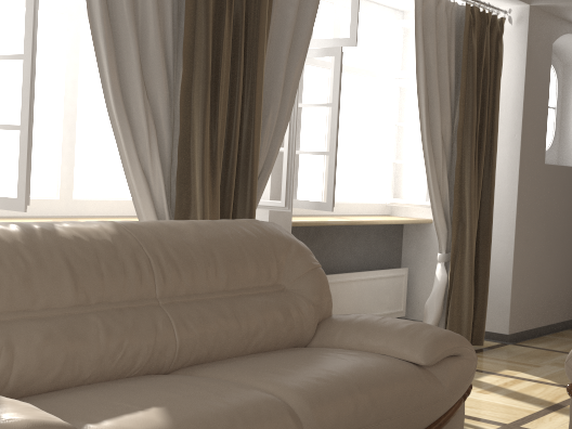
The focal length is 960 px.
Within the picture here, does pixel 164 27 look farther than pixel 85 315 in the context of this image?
Yes

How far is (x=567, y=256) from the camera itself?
281 inches

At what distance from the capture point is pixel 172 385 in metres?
2.75

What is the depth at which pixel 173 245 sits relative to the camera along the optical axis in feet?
10.6

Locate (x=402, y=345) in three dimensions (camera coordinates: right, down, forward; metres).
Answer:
(0.41, 0.46, 3.37)

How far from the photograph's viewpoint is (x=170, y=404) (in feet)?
8.31

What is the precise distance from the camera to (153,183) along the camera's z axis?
4106 mm

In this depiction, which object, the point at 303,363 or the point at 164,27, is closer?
the point at 303,363

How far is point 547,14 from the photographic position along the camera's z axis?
21.5 feet

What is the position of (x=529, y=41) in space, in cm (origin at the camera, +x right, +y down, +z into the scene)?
(164, -117, 636)

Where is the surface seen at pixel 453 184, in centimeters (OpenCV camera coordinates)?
(108, -19, 614)

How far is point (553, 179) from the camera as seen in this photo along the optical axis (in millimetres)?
6831

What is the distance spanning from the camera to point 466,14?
5892mm

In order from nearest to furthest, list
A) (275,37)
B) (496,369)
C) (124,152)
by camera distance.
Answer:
(124,152), (275,37), (496,369)

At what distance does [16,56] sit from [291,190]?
1703 mm

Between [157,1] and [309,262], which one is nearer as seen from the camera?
[309,262]

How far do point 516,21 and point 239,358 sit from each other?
400 centimetres

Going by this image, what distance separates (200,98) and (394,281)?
3022mm

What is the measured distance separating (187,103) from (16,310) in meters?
1.63

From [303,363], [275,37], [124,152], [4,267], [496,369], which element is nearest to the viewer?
[4,267]

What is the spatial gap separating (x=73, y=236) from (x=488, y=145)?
12.6 feet

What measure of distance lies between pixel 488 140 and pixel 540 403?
2087 millimetres

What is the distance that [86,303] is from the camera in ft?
9.46
